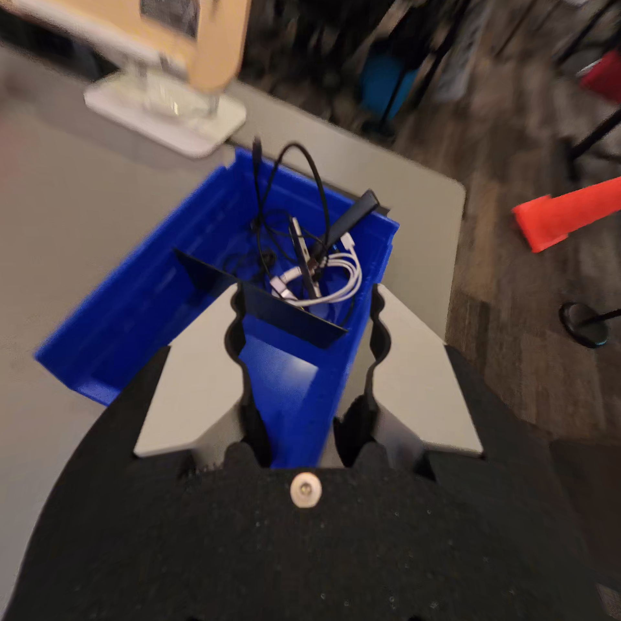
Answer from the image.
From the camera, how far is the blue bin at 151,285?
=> 259mm.
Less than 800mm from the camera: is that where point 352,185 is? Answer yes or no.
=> Yes.
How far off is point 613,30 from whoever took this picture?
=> 3017mm.
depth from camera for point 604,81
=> 2608mm.
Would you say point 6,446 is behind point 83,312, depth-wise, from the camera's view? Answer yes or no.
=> Yes.
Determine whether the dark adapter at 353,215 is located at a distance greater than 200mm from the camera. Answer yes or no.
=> Yes.
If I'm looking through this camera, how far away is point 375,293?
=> 123mm.
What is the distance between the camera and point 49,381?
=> 263mm.
